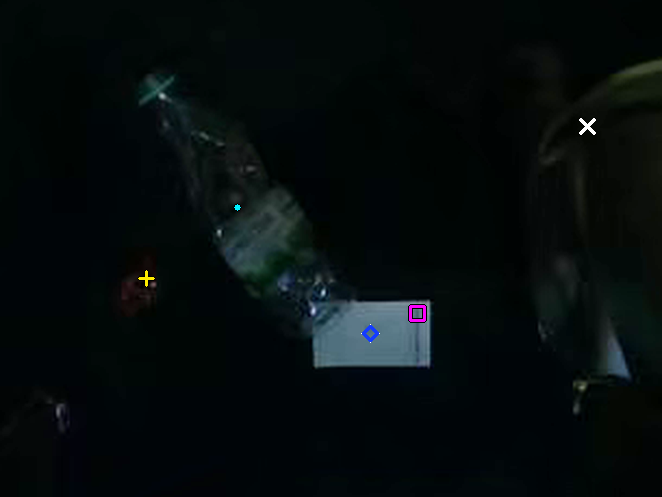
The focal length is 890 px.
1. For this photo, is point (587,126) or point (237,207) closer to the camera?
Pretty sure it's point (587,126).
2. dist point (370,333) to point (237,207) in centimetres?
Approximately 12 cm.
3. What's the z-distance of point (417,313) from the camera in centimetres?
Close to 59 cm.
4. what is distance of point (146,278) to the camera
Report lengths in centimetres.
About 58 cm.
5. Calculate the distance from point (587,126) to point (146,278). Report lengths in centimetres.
Roughly 37 cm.
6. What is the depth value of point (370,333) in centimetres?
I'd say 59 cm.
